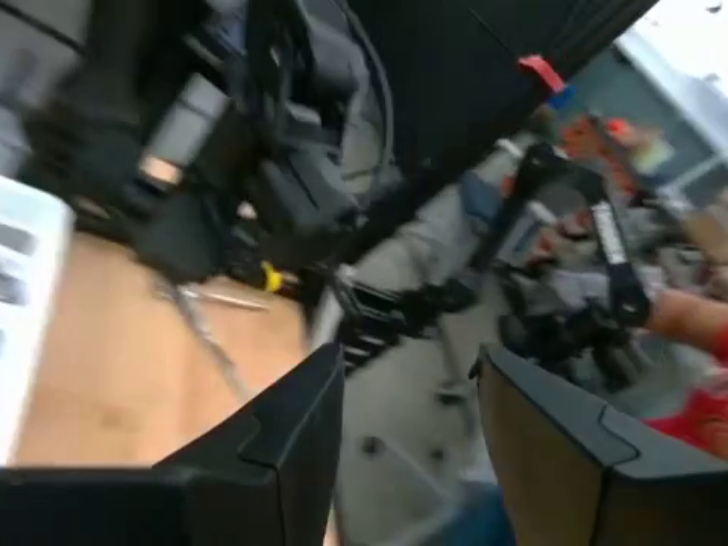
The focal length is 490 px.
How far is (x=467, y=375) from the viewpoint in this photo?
8.579 ft

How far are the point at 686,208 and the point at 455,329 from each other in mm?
1910

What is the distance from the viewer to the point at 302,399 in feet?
0.244

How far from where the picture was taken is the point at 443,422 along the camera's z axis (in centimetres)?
221.2

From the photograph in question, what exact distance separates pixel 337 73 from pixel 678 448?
30.6cm

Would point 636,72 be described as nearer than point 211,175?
No

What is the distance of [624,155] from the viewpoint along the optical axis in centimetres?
371.5

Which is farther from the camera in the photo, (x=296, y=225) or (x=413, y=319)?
(x=413, y=319)

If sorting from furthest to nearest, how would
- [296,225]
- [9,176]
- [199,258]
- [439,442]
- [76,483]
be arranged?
[439,442] > [9,176] > [199,258] > [296,225] > [76,483]

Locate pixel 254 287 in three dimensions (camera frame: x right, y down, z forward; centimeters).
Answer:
(-15.7, 2.1, 70.4)

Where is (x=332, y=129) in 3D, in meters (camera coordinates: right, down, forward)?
(-0.022, -0.100, 0.345)

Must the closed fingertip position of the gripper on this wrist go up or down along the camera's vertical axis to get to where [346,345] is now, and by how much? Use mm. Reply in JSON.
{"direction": "down", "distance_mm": 106}

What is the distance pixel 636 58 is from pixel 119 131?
4329mm

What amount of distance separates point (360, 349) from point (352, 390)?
1.104 m

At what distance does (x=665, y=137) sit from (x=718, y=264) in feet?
3.601

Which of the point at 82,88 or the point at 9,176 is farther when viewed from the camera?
the point at 9,176

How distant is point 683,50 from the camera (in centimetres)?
358.5

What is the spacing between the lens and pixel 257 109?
1.054ft

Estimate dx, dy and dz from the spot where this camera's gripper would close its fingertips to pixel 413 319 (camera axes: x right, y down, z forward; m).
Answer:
(0.078, 0.064, 0.787)

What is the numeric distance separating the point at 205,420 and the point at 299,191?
324 millimetres

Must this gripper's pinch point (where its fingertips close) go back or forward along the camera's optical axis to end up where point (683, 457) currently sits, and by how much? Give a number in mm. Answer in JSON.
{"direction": "back", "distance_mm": 51}

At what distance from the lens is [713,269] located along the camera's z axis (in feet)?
9.782

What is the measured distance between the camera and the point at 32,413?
0.425m

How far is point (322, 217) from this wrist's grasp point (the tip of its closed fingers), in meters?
0.226

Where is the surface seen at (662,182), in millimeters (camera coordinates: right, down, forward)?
(2179, -660, 3535)

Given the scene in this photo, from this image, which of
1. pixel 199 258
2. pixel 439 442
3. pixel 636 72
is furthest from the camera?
pixel 636 72

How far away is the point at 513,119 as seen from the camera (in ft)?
1.854
